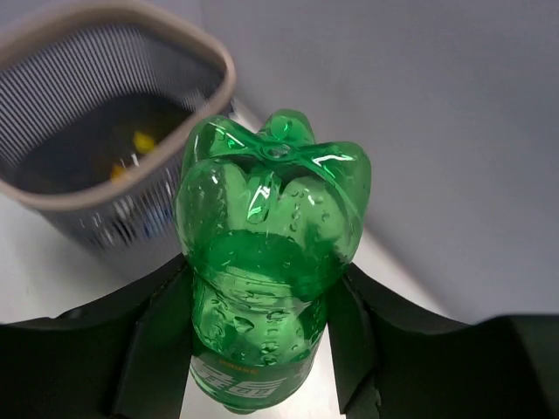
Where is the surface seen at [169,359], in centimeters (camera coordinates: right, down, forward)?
(-3.2, 4.2, 9.8)

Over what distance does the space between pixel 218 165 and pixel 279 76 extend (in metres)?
0.562

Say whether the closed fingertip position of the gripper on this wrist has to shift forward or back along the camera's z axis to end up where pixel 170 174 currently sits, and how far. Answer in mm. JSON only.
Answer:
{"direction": "forward", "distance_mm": 162}

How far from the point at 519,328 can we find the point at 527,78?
0.355 metres

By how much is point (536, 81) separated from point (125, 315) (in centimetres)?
36.6

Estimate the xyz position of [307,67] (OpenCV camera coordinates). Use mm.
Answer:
(43, -230, 532)

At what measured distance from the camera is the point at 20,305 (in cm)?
51.8

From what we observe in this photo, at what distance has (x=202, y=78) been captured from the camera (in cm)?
39.5

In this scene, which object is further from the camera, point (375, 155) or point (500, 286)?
point (375, 155)

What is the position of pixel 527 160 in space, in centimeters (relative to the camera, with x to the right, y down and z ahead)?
(24.4, -5.4, 33.2)

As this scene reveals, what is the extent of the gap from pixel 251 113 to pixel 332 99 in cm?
28.2

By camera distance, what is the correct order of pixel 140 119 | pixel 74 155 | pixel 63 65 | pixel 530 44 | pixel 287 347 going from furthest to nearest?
1. pixel 140 119
2. pixel 74 155
3. pixel 63 65
4. pixel 530 44
5. pixel 287 347

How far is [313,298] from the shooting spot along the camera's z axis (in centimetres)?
10.6

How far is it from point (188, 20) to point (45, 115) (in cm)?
40.3

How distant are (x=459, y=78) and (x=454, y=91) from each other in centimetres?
1.4

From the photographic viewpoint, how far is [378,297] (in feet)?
0.294

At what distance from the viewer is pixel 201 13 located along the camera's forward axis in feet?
2.307

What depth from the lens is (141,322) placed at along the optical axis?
0.257 ft

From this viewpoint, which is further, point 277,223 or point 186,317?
point 186,317

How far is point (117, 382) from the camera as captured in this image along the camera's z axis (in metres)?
0.067

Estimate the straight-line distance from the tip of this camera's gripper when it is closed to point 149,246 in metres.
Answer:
0.270

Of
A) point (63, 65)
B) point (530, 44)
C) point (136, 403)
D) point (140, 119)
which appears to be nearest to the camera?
point (136, 403)

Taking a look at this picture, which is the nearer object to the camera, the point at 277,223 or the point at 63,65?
the point at 277,223

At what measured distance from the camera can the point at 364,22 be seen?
40.7cm

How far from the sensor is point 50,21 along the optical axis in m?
0.377

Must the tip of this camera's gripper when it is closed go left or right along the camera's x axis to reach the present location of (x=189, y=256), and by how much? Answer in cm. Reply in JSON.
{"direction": "left", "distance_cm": 2.0}

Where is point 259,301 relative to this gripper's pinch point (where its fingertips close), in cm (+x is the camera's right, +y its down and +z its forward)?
(0.1, 0.8, -5.2)
